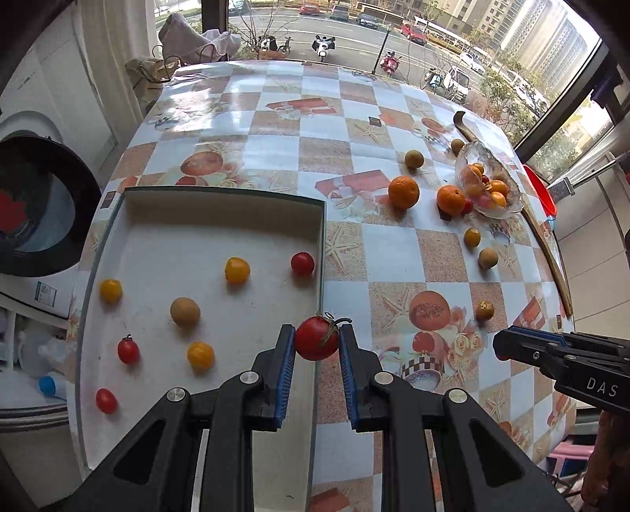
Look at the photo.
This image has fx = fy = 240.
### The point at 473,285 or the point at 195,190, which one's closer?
The point at 195,190

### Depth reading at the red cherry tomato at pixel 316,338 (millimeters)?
111 mm

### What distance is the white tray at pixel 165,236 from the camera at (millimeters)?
202 mm

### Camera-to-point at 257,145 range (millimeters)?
261 mm

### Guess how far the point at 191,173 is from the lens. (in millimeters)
234 mm

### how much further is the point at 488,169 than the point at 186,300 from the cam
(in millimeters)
136 mm

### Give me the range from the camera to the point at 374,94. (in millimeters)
349 mm

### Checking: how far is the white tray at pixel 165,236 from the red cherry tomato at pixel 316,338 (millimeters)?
183 mm

